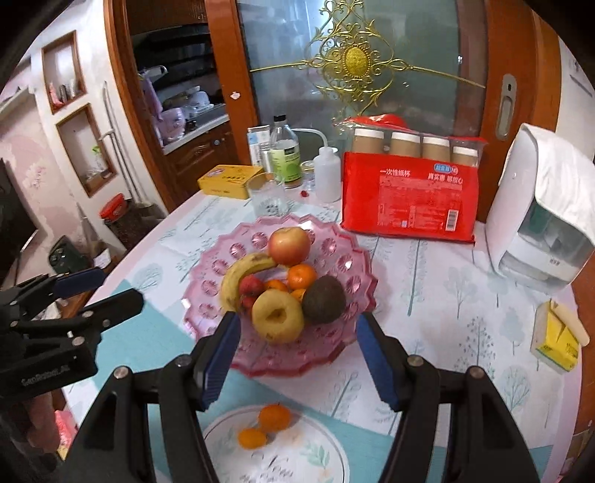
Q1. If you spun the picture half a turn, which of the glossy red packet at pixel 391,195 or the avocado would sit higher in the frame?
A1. the avocado

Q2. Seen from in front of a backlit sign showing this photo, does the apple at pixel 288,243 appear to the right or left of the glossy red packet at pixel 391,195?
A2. left

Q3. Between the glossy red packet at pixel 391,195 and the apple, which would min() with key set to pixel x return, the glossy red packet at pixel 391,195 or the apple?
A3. the apple

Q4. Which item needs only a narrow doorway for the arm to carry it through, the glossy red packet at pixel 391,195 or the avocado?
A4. the avocado

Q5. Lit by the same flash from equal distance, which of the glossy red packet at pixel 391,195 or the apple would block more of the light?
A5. the glossy red packet

